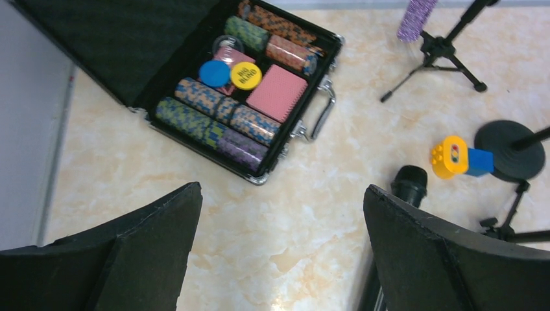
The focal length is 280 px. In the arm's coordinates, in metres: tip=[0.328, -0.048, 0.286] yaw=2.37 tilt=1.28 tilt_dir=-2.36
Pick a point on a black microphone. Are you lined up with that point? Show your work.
Black microphone: at (410, 183)
Where the gripper would land if lowered vertically: (270, 244)
Gap right in the image ≈ 0.192 m
Gap up in the image ≈ 0.077 m
Image right, in the arm's axes = (cos(yaw), sin(yaw)) = (cos(2.37), sin(2.37)) = (-0.717, 0.697)
Image up, in the arm's axes = (-sin(yaw), cos(yaw)) = (-0.697, -0.717)
Move = gap right × image right + gap up × image up = 0.192 × (-0.717, 0.697) + 0.077 × (-0.697, -0.717) = (-0.191, 0.079) m
New position = tip + move = (0.328, -0.048) + (-0.191, 0.079) = (0.137, 0.031) m
Length of the move = √((-0.191)² + 0.079²) = 0.207 m
Lined up (within 0.02 m)? 0.207 ≥ 0.02, so no
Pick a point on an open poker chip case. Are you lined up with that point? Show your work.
Open poker chip case: at (97, 45)
Where the gripper would land if lowered vertically: (270, 244)
Gap right in the image ≈ -0.214 m
Gap up in the image ≈ 0.213 m
Image right, in the arm's axes = (cos(yaw), sin(yaw)) = (cos(2.37), sin(2.37)) = (-0.717, 0.697)
Image up, in the arm's axes = (-sin(yaw), cos(yaw)) = (-0.697, -0.717)
Move = gap right × image right + gap up × image up = -0.214 × (-0.717, 0.697) + 0.213 × (-0.697, -0.717) = (0.005, -0.302) m
New position = tip + move = (0.328, -0.048) + (0.005, -0.302) = (0.333, -0.350) m
Length of the move = √(0.005² + (-0.302)²) = 0.302 m
Lined up (within 0.02 m)? 0.302 ≥ 0.02, so no
